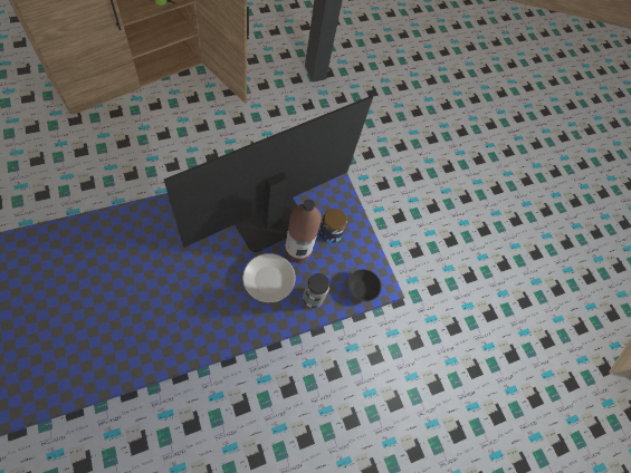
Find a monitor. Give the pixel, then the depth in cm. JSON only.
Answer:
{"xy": [264, 179], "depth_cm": 129.8}

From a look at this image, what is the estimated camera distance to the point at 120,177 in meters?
2.379

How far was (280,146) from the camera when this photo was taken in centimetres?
120.3

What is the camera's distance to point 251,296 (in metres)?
1.416

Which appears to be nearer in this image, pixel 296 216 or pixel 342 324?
pixel 296 216

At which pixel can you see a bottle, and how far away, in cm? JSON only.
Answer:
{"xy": [302, 231], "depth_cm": 130.5}

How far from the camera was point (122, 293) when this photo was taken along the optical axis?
1392mm

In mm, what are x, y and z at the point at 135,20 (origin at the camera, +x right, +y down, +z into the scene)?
(-891, -1071, 2289)

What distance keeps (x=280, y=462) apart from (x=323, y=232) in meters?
1.027

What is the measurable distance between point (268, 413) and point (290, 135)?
129.5 centimetres

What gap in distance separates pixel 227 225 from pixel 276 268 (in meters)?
0.208

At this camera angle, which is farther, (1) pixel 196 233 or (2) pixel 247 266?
(2) pixel 247 266

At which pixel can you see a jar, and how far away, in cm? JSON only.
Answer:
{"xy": [316, 290], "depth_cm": 133.0}

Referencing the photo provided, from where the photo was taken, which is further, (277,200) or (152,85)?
(152,85)

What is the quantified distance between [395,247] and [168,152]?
4.288 ft

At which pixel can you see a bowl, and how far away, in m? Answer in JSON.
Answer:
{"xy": [364, 285], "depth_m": 1.501}

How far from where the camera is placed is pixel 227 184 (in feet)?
3.986

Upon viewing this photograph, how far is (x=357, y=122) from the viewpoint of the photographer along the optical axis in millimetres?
1319

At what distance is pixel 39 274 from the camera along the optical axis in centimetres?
138.5

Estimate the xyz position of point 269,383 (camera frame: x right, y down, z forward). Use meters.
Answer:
(-0.199, 0.638, 2.041)

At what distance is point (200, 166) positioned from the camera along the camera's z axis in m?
1.084
